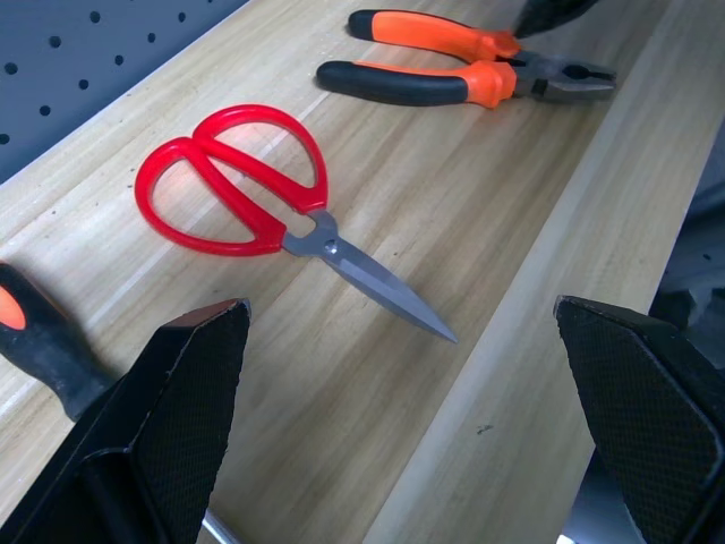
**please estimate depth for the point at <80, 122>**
Somewhere near 24.3 cm.

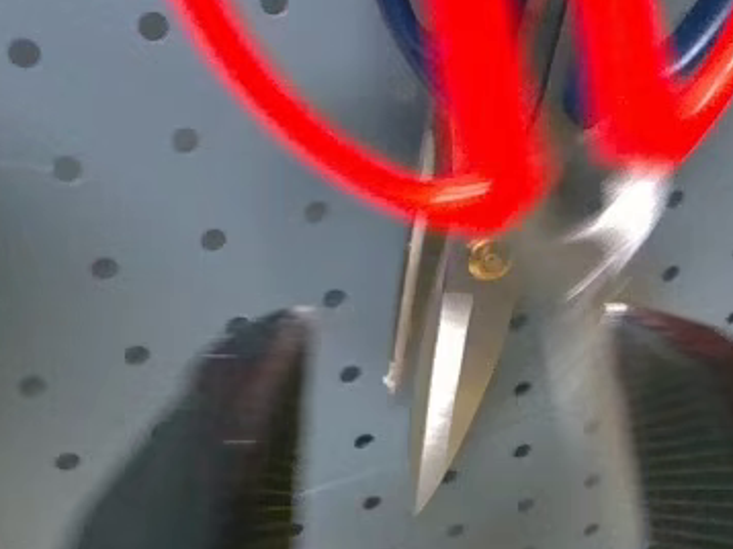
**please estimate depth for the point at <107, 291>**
Somewhere near 17.7 cm.

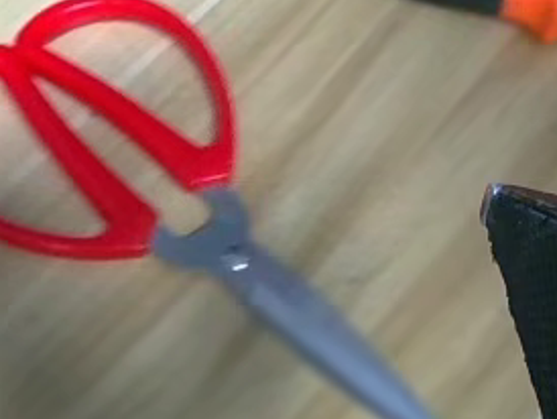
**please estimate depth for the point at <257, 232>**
Somewhere near 22.0 cm.

